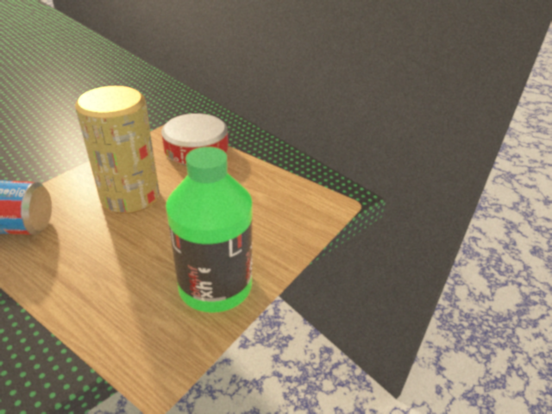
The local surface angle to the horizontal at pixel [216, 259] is 90°.
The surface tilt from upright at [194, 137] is 89°.
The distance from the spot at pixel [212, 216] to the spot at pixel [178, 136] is 257 mm.
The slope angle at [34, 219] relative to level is 90°.
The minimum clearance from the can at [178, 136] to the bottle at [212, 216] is 165 mm.
